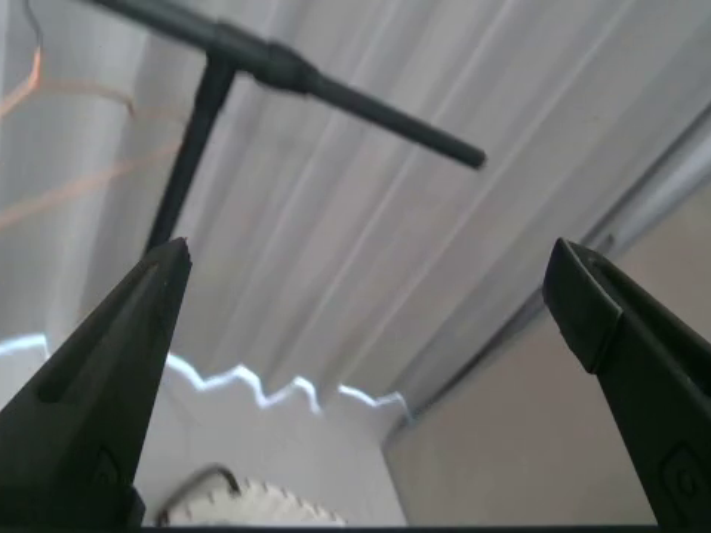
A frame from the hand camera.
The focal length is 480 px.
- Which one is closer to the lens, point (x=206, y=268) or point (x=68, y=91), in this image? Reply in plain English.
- Closer: point (x=68, y=91)
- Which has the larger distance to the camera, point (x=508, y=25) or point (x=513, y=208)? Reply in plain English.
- Point (x=513, y=208) sits farther back.
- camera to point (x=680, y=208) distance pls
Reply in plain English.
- About 44 inches from the camera.
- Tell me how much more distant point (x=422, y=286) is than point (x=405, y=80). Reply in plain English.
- That's about 16 inches.
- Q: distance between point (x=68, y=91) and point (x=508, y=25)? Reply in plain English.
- roughly 33 inches
